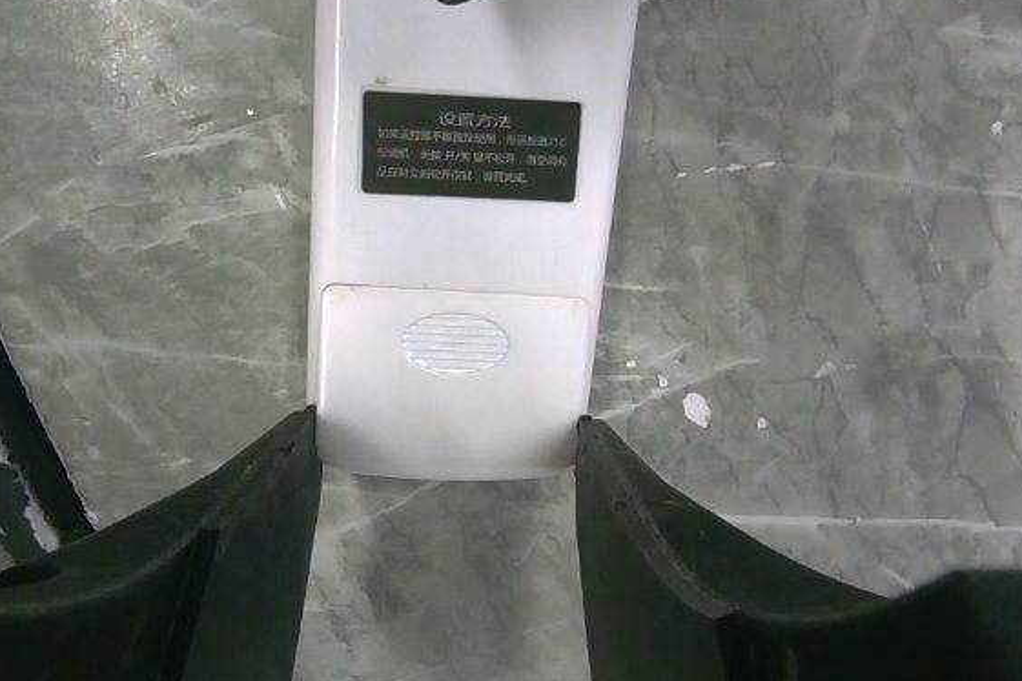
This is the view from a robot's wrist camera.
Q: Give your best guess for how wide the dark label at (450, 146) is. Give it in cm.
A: I'd say 1.7 centimetres.
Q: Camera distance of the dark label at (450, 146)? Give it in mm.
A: The dark label at (450, 146) sits about 134 millimetres away.
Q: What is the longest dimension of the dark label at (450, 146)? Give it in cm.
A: 3.6 centimetres.
